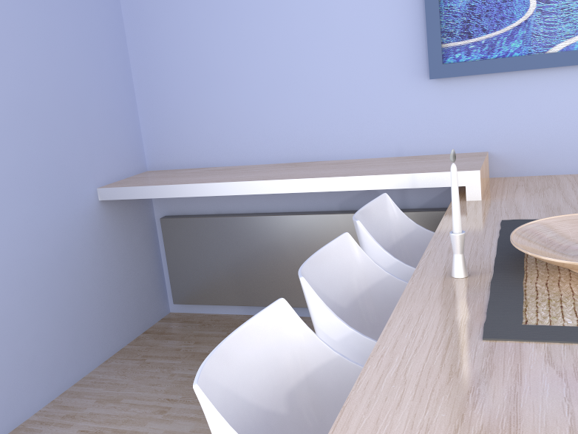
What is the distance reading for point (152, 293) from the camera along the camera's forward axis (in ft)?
12.0

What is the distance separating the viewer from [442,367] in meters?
1.28

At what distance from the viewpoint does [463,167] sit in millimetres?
2674

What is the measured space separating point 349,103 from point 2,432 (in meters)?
2.08

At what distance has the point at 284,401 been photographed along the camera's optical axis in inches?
59.8

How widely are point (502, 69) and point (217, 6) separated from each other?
1.42 meters

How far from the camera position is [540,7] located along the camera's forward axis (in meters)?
2.70

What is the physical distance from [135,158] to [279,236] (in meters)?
0.90

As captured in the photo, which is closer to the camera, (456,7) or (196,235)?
(456,7)

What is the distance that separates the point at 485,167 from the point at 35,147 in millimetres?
1948

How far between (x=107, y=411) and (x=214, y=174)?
1207mm

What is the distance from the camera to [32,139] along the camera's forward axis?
2.83 m

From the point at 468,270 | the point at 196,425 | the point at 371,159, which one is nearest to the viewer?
the point at 468,270

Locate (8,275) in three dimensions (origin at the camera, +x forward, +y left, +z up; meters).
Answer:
(2.70, 1.15, -0.24)

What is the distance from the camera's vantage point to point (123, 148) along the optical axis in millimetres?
3443

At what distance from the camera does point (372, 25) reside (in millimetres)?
3029

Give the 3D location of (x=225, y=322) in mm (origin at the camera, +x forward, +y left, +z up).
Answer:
(3585, 349, -576)

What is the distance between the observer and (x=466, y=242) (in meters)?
2.08

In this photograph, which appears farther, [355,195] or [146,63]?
[146,63]

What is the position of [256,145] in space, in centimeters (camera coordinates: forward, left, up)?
(338, 17, 37)

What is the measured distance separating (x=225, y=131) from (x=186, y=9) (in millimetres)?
644

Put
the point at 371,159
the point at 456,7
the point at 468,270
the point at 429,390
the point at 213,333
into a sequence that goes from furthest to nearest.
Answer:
the point at 213,333 → the point at 371,159 → the point at 456,7 → the point at 468,270 → the point at 429,390

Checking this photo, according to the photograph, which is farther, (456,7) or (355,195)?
(355,195)
